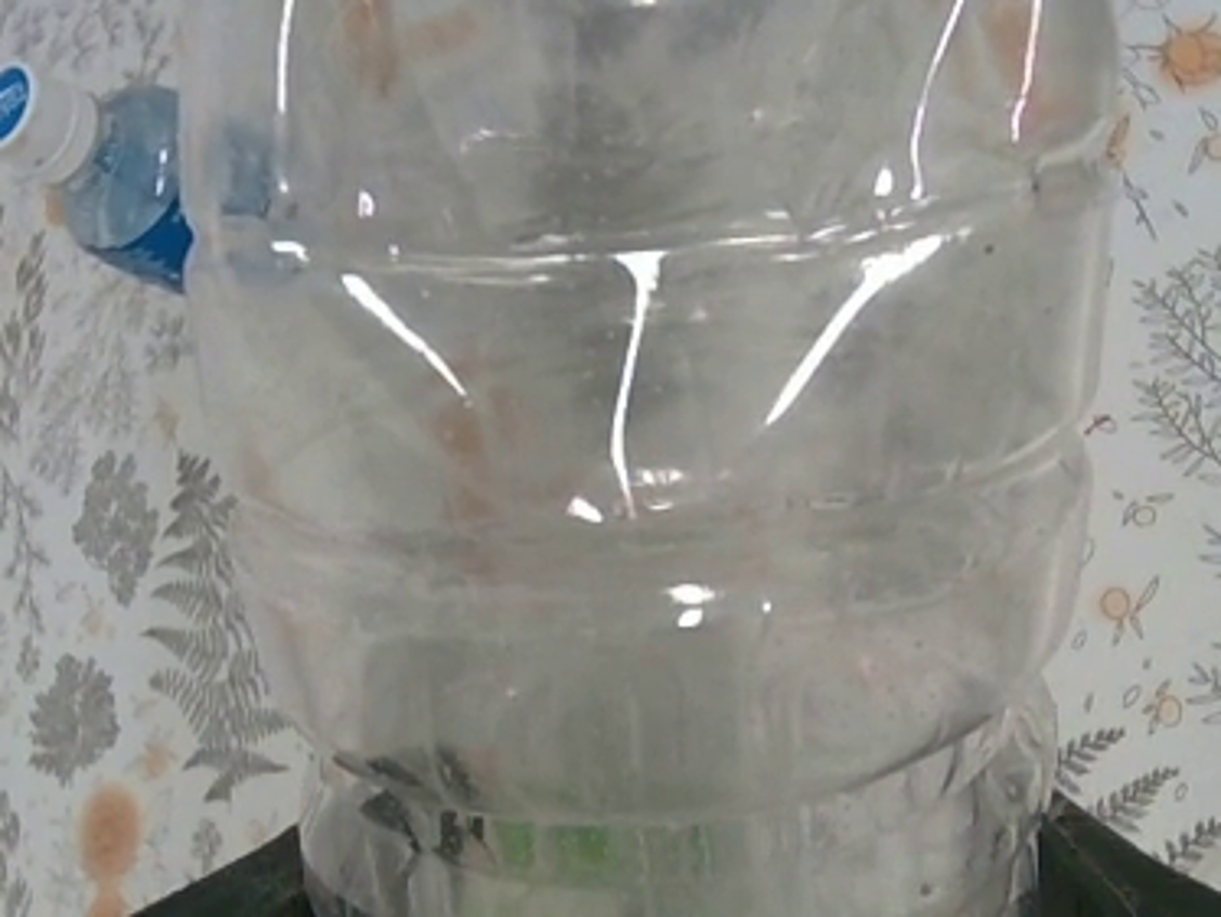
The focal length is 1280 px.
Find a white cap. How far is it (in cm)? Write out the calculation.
Pixel: (40, 125)
Edges: (14, 165), (56, 81)
Span in pixels = √((56 - 14)² + (165 - 81)²) = 94 px
Real span ≈ 2.9 cm
Depth = focal length · real span / span in pixels = 1280 · 2.9 / 94 = 39.5 cm
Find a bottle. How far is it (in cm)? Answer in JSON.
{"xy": [106, 158], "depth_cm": 40.5}
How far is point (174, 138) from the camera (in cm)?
41.6
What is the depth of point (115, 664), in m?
0.572
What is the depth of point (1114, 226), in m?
0.382
